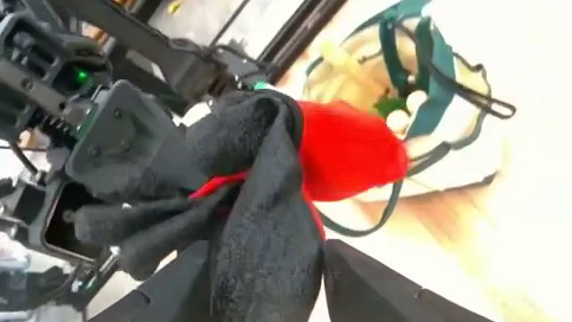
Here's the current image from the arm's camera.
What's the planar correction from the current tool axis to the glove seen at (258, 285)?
0.004 m left, 0.003 m down
